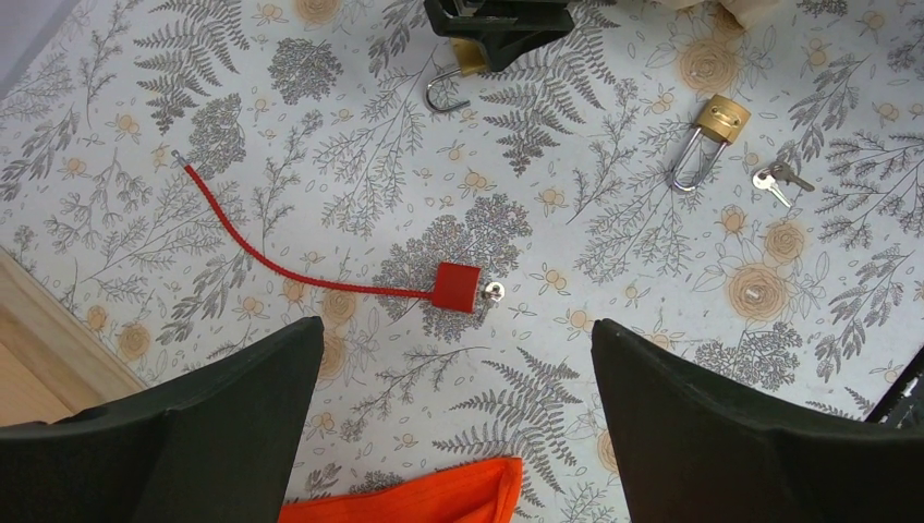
Query: Sideways adjustment for the key @ x=765, y=182 in millimetres? Leave out the unit. Use signs: + is right.
Result: 222
Query: Distance between end-effector fingertips and the orange bag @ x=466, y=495 in millimetres? Leave out the unit.
Result: 239
Query: How far does the hand have to reach forward to get level with the key @ x=765, y=182 in millimetres? Leave out the unit.
Result: 184
